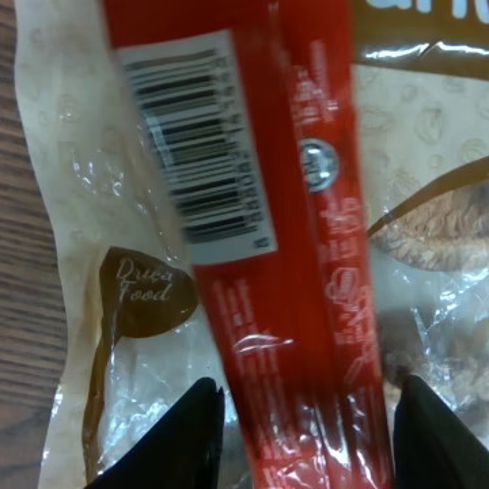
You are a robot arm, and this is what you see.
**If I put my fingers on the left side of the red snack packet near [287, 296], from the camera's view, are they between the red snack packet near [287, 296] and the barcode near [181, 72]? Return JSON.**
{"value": "yes"}

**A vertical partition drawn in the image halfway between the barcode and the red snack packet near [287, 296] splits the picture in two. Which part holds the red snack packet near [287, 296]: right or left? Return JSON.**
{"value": "right"}

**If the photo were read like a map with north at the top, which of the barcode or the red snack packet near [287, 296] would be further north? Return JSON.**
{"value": "the barcode"}

